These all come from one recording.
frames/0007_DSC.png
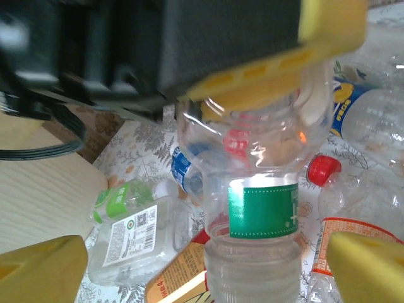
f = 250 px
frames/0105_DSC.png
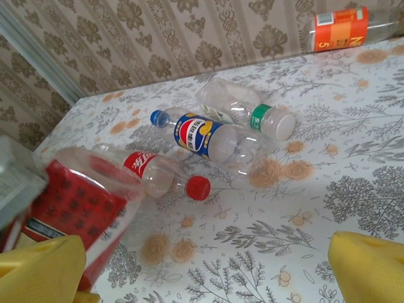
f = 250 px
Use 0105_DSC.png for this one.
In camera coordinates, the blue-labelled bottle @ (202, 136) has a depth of 0.333 m.
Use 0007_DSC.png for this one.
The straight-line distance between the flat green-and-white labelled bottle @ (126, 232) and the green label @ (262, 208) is 0.269 m.
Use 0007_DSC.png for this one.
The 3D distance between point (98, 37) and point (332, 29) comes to 0.062 m.
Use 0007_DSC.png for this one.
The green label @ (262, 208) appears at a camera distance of 0.094 m.
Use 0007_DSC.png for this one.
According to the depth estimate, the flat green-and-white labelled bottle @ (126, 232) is 0.318 m from the camera.
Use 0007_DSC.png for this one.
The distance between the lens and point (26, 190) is 0.370 m.
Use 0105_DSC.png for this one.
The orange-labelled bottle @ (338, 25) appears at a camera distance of 0.388 m.
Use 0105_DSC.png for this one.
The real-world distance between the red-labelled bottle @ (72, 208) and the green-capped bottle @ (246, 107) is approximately 0.261 m.
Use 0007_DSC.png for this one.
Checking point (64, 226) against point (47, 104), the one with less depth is point (47, 104).
